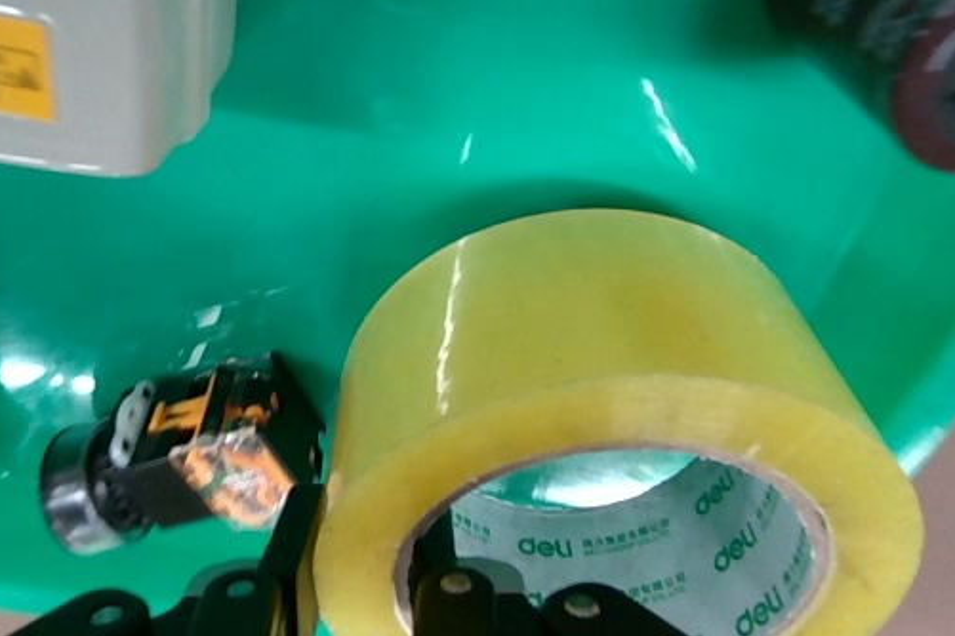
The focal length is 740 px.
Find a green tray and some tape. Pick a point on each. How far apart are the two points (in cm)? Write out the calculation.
Green tray: at (454, 69), depth ~ 14.9 cm
Tape: at (614, 358), depth ~ 11.2 cm
Difference in the image plane ~ 5.7 cm
Depth difference = 14.9 - 11.2 = 3.7 cm
Total distance = sqrt(difference in the image plane**2 + depth difference**2) = sqrt(5.7**2 + 3.7**2) = 6.8 cm
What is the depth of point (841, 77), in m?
0.12
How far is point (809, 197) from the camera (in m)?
0.16
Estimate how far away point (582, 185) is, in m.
0.16
